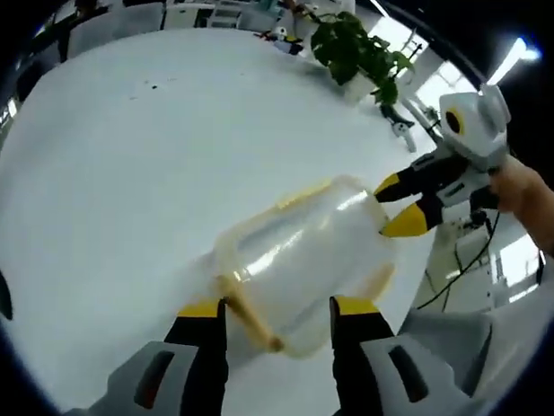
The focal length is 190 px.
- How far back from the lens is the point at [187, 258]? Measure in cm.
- 16.6 centimeters
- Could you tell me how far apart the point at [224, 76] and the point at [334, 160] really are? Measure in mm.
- 295 millimeters
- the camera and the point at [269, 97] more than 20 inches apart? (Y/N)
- N
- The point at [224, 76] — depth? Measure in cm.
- 33.3 centimeters
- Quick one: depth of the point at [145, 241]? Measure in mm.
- 154 millimeters
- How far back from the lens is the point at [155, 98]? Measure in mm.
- 237 millimeters
